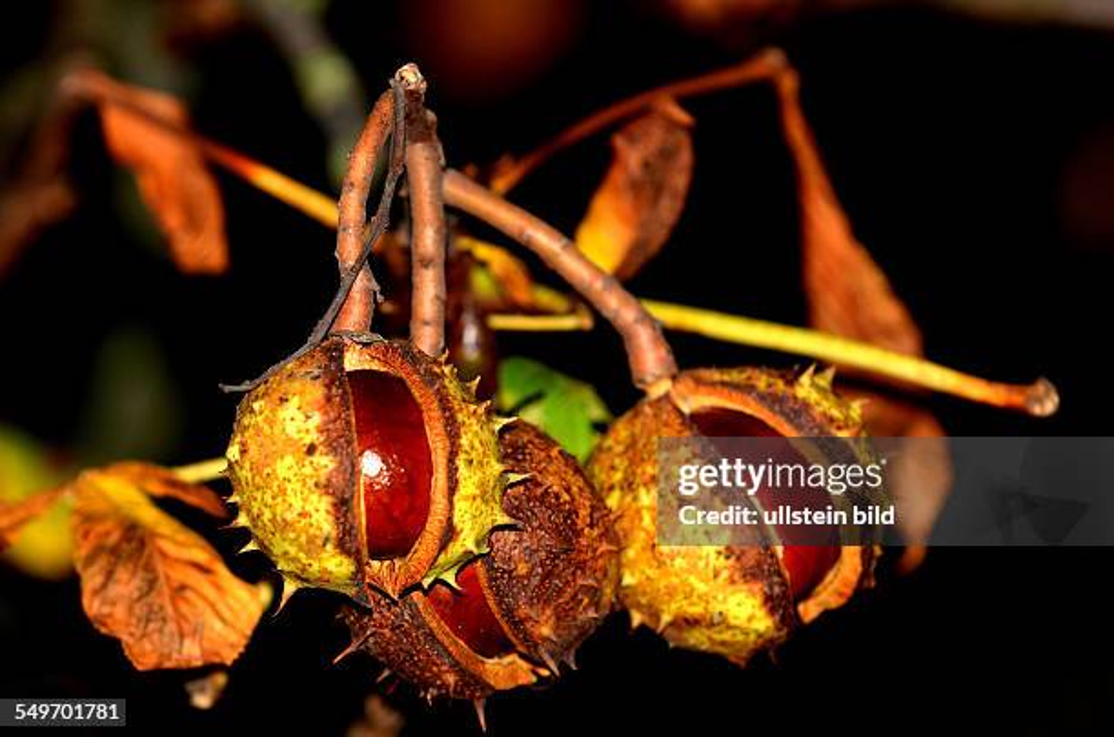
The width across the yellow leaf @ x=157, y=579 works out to 1.2in.
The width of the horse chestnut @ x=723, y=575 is 1.9in.
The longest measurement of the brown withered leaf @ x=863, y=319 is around 4.1in.
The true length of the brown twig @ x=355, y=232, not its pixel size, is 2.1in.
